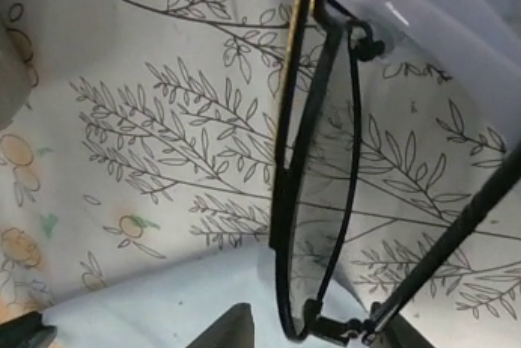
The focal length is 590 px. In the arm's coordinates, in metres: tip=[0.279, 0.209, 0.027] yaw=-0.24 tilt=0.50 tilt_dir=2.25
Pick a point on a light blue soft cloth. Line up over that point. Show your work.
Light blue soft cloth: pixel (130, 327)
Spot straight below the gripper: (324, 297)
Offset right in the picture ~ -0.078 m
Offset up in the picture ~ -0.041 m
Picture right, in the arm's axes = (cos(yaw), sin(yaw)) = (cos(-0.24), sin(-0.24)) = (0.971, -0.238)
Picture up, in the arm's axes = (-sin(yaw), cos(yaw)) = (0.238, 0.971)
Move = offset right * picture right + offset up * picture up = -0.078 * (0.971, -0.238) + (-0.041) * (0.238, 0.971) = (-0.085, -0.021) m
New position = tip + move = (0.279, 0.209) + (-0.085, -0.021) = (0.194, 0.188) m
Length of the move = sqrt((-0.085)**2 + (-0.021)**2) = 0.088 m
Lined up before the move (within 0.02 m)? 0.088 >= 0.02, so no
